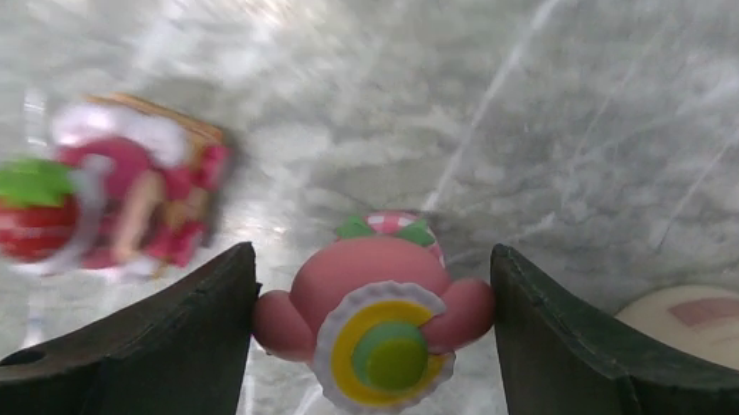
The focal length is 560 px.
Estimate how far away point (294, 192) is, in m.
0.19
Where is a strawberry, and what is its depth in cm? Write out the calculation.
Location: (27, 211)
Opposite edges: (27, 158), (27, 262)
Size in the image = 262 - 158 = 104 px
Actual size ≈ 2.3 cm
Distance from the camera = focal length * actual size / size in the image = 560 * 2.3 / 104 = 12.4 cm
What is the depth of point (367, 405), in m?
0.12
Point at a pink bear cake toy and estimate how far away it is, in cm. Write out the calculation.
Location: (374, 313)
Opposite edges: (314, 254), (441, 382)
Size in the image = sqrt((441 - 314)^2 + (382 - 254)^2) = 180 px
Actual size ≈ 4.2 cm
Distance from the camera = focal length * actual size / size in the image = 560 * 4.2 / 180 = 13.1 cm
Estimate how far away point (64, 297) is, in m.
0.20
